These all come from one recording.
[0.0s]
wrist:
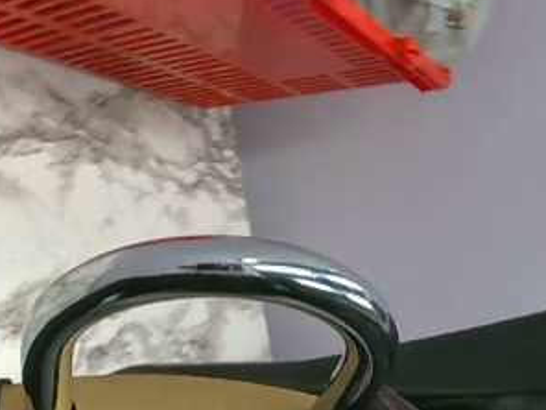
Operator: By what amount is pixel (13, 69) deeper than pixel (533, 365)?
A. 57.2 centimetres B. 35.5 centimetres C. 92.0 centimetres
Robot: B
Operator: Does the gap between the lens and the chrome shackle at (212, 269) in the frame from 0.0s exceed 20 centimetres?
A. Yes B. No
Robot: B
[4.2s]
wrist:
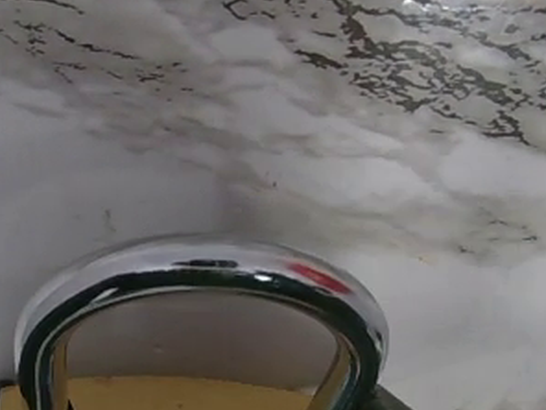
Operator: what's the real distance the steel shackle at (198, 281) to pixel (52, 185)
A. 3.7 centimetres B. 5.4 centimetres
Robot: A
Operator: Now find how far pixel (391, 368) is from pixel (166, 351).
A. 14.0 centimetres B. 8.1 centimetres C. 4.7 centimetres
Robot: C
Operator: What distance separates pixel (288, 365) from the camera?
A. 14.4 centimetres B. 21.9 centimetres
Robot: A
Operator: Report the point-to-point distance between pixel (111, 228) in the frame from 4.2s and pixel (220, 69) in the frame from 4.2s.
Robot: 3.3 centimetres.
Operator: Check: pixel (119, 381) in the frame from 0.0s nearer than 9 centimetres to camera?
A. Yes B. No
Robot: B
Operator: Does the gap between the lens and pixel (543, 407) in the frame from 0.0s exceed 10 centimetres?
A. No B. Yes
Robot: B
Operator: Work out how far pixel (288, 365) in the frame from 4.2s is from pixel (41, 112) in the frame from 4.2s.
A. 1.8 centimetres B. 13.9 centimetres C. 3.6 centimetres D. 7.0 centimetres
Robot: D
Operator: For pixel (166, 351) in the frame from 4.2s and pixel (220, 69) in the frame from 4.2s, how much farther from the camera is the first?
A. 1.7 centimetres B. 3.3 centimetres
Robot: B
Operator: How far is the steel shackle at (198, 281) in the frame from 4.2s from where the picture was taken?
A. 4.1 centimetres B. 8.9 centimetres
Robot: B
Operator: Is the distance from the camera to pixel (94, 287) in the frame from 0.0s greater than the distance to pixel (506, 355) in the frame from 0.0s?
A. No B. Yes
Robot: A
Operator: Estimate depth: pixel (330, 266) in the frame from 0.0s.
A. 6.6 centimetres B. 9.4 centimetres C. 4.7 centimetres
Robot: B
